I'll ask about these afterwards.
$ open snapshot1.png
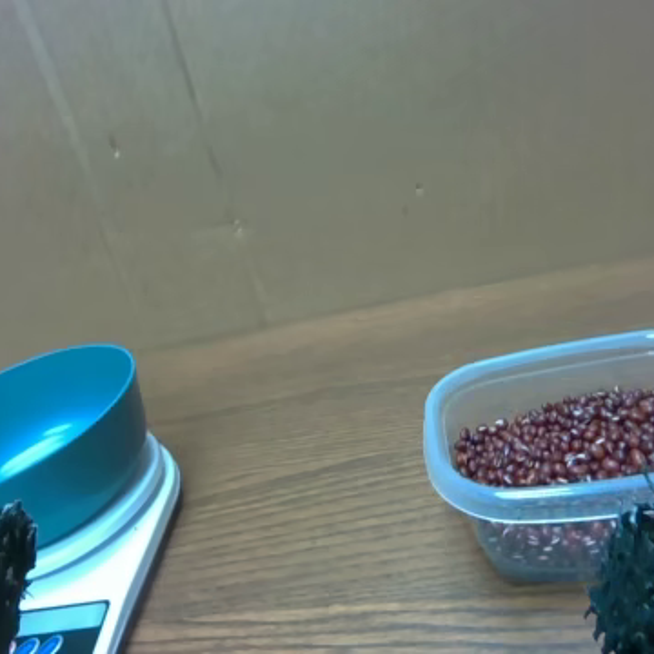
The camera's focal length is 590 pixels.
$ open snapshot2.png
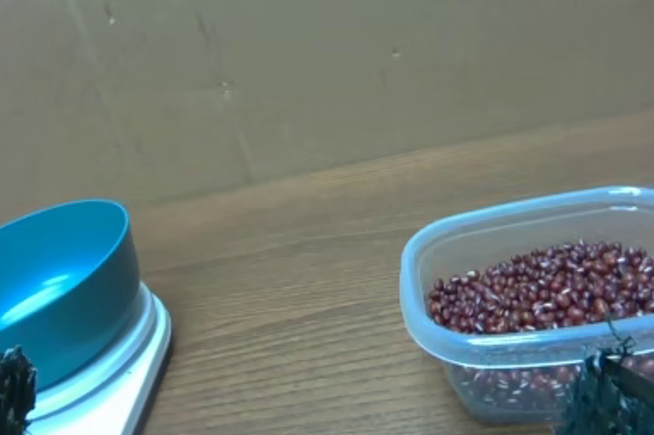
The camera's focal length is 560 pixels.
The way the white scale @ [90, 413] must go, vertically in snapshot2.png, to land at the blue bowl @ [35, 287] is up.
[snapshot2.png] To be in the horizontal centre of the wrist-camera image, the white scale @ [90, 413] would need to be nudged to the right.
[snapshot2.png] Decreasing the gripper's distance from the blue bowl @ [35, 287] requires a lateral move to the left.
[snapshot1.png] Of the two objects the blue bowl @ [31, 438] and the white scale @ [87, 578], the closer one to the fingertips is the white scale.
